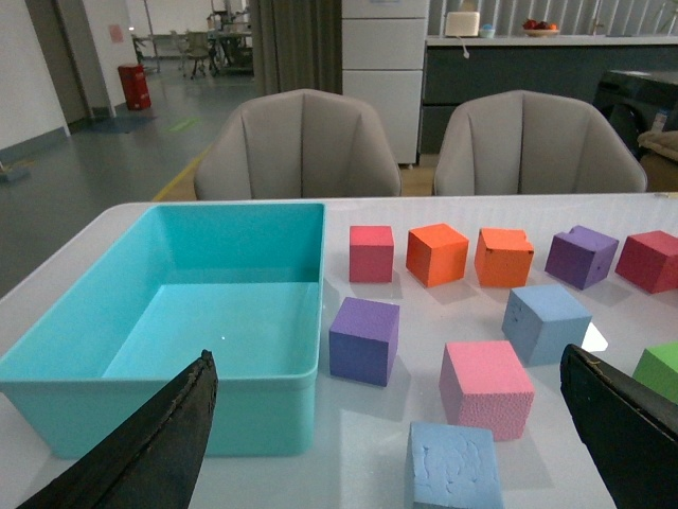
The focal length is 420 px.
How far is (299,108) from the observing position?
1002 mm

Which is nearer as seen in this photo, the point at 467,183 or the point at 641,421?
the point at 641,421

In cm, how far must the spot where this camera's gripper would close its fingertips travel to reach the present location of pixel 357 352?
30.7

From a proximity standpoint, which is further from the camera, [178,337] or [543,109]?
[543,109]

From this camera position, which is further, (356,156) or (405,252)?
(356,156)

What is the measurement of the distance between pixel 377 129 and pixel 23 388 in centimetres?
83.5

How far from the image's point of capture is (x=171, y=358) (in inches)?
18.00

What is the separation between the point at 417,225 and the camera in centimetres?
74.5

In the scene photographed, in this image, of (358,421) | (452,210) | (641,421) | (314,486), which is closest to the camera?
(641,421)

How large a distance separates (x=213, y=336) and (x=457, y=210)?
520mm

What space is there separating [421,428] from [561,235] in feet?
1.277

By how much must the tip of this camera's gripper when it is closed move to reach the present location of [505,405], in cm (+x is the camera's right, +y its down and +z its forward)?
(12.6, 9.5, 23.7)

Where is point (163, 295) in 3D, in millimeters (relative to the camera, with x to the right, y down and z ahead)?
(-233, 46, 562)

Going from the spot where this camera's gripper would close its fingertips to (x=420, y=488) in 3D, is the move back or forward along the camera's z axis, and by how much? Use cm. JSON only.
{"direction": "forward", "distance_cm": 16.6}

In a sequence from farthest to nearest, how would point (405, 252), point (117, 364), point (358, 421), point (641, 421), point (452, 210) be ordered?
1. point (452, 210)
2. point (405, 252)
3. point (117, 364)
4. point (358, 421)
5. point (641, 421)

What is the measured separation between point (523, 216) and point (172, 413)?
0.799 meters

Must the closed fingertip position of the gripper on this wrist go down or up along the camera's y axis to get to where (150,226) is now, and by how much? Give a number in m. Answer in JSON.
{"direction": "up", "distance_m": 0.066}

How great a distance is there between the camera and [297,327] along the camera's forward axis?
1.644ft

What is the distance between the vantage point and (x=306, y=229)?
0.579m

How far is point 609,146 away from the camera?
962mm

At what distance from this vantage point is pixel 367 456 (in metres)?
0.355

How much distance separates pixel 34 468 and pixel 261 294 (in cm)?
29.1

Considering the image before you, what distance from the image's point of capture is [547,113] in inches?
40.17

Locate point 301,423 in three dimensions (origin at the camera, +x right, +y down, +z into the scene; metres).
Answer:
(-0.029, 0.126, 0.327)

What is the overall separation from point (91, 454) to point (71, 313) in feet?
1.263

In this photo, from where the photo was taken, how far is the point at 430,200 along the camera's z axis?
843 millimetres

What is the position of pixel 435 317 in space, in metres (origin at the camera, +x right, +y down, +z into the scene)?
(0.119, 0.069, 0.517)
